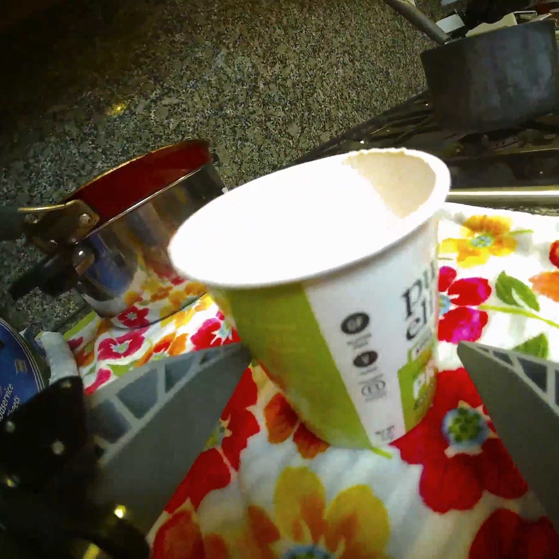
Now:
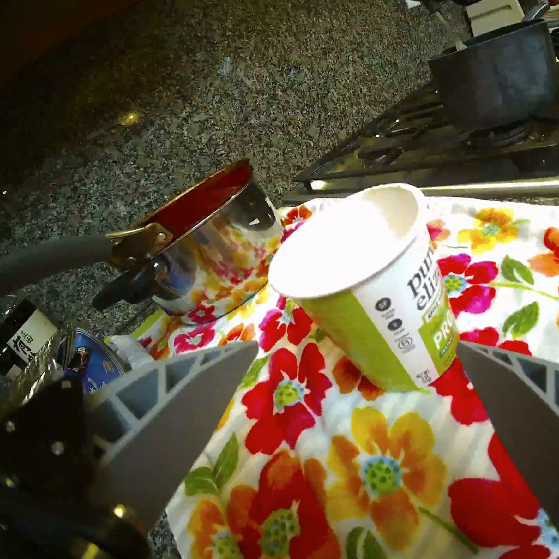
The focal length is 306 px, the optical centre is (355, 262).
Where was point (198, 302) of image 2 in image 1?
[130, 303]
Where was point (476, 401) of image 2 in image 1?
[457, 475]
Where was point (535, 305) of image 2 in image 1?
[542, 338]
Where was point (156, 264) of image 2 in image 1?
[81, 252]
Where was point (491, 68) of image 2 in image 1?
[490, 62]
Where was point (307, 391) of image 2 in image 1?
[228, 432]
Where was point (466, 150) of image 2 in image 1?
[455, 155]
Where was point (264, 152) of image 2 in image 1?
[238, 145]
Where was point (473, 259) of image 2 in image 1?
[459, 274]
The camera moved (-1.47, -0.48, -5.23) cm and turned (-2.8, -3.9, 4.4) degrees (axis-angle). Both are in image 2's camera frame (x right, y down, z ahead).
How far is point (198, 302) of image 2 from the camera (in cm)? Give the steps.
In image 1: (130, 303)
Lens distortion: too large to triangulate
Depth ≈ 32.3 cm
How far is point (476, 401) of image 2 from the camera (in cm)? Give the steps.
In image 1: (457, 475)
Lens distortion: too large to triangulate
Depth ≈ 15.0 cm
